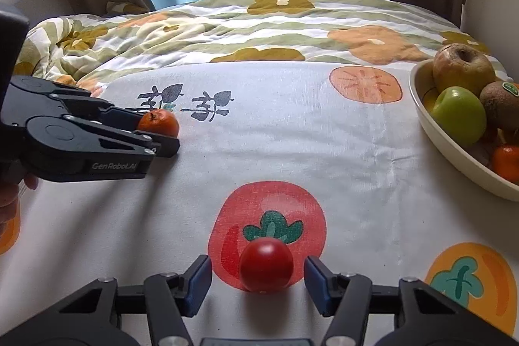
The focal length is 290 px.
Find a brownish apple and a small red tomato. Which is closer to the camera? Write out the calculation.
Brownish apple: pixel (459, 65), depth ≈ 19.7 cm
Small red tomato: pixel (266, 261), depth ≈ 14.9 cm
Compare the depths: 14.9 < 19.7
Closer to the camera: small red tomato
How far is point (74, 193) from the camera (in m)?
0.23
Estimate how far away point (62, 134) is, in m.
0.12
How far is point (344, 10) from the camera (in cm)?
85.4
